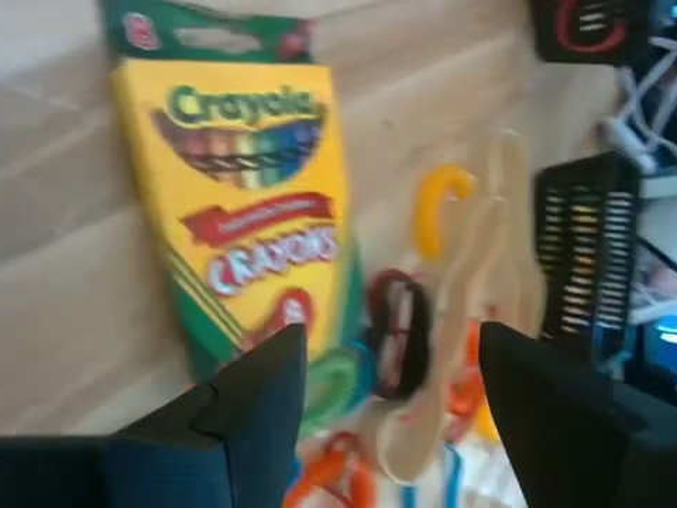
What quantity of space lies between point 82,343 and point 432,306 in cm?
14.2

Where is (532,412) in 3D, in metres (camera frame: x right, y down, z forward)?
(0.035, 0.029, 0.080)

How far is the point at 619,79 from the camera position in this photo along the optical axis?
496 mm

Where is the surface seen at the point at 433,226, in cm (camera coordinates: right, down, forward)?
(4.7, -1.4, 22.5)

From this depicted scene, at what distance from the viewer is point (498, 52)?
0.913 ft

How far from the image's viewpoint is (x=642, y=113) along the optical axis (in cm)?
50.9

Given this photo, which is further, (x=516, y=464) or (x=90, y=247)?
(x=90, y=247)

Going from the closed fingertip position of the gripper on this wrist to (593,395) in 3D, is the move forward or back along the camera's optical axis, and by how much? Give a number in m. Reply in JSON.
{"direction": "back", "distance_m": 0.042}

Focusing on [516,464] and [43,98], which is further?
[43,98]

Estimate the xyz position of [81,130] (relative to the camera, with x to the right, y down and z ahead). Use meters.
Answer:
(-0.064, -0.031, 0.116)

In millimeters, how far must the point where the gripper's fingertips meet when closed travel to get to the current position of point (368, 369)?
84

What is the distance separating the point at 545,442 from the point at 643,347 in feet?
2.387

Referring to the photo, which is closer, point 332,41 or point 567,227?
point 332,41

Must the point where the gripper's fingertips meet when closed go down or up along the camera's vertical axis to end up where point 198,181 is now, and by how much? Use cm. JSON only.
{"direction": "up", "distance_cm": 4.0}

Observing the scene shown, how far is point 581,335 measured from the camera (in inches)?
12.67

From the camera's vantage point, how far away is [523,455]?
8.4cm

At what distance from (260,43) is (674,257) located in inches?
17.38

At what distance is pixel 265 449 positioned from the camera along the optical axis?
2.91 inches

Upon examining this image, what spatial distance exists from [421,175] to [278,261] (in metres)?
0.107

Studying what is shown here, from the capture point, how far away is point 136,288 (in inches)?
5.04

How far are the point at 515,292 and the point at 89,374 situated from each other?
0.801 ft

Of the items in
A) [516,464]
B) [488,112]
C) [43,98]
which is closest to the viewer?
[516,464]

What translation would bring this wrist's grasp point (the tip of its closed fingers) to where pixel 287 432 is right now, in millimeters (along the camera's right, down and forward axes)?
(-24, 14, -22)

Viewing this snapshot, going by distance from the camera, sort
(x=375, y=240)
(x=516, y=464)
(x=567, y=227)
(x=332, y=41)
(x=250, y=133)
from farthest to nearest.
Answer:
(x=567, y=227), (x=375, y=240), (x=332, y=41), (x=250, y=133), (x=516, y=464)

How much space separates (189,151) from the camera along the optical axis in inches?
4.98

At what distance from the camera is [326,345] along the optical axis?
0.163 metres

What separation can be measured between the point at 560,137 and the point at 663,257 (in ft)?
0.585
